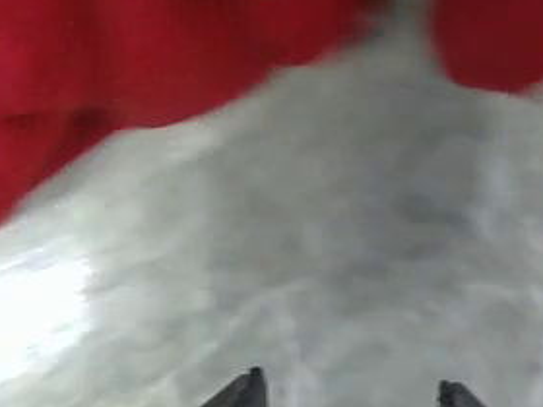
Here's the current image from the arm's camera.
the surface at (x=214, y=380) distance from viewpoint - 19.4 centimeters
the surface at (x=33, y=76)/the surface at (x=348, y=376) farther from lens - the surface at (x=348, y=376)
straight-line distance the surface at (x=214, y=380) to the surface at (x=175, y=285) - 2.7 centimeters
